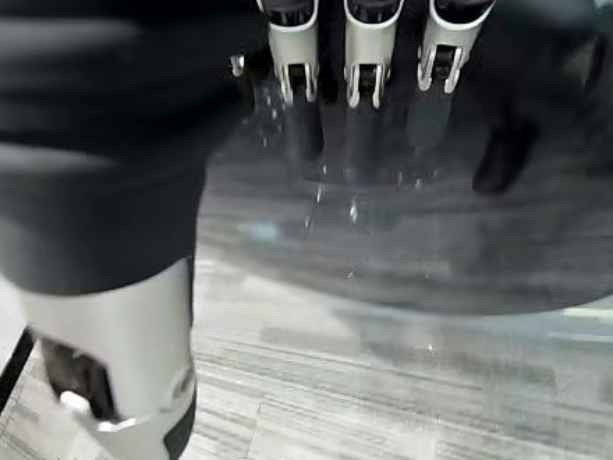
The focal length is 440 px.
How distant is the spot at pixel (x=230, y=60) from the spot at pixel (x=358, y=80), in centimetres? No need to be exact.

Roughly 8 cm.

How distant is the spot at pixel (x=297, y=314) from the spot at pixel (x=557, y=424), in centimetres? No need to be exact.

Roughly 43 cm.

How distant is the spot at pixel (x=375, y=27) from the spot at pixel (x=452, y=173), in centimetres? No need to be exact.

Roughly 14 cm.

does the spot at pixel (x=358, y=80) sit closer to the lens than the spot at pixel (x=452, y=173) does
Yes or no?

yes

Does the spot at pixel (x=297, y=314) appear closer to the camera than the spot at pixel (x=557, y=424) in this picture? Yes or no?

no

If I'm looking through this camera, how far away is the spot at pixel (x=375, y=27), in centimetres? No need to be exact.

I'd estimate 12 cm.

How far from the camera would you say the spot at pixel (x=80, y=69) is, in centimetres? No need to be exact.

I'd estimate 5 cm.

